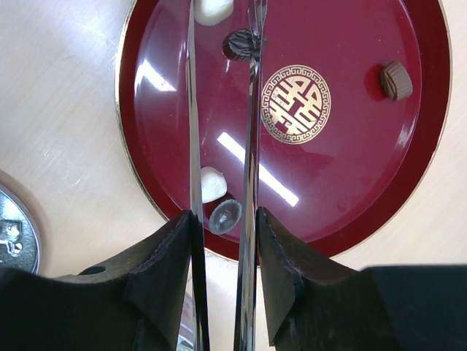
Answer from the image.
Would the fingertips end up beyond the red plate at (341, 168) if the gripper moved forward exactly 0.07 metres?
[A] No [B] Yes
A
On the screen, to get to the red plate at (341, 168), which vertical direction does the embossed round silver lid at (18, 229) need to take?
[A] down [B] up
B
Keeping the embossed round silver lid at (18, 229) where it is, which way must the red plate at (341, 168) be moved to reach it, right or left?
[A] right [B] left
B
